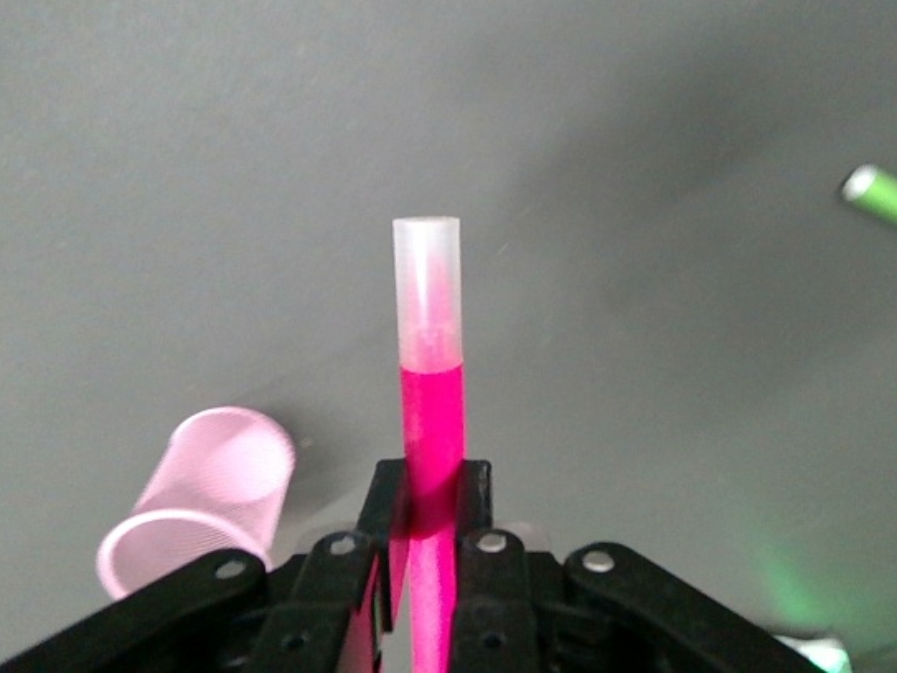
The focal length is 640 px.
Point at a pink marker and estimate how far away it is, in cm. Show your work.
Pixel: (429, 376)
Opposite edges: (405, 446), (466, 444)
Span in pixels = √((466 − 405)² + (446 − 444)²) = 61 px
Real span ≈ 1.4 cm
Distance = focal length × real span / span in pixels = 640 × 1.4 / 61 = 14.7 cm
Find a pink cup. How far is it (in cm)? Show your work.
Pixel: (205, 500)
Opposite edges: (149, 480), (269, 559)
Span in pixels = √((269 − 149)² + (559 − 480)²) = 144 px
Real span ≈ 8.4 cm
Distance = focal length × real span / span in pixels = 640 × 8.4 / 144 = 37.3 cm
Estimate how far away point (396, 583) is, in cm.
13.7
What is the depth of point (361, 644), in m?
0.104
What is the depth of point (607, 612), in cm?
10.2
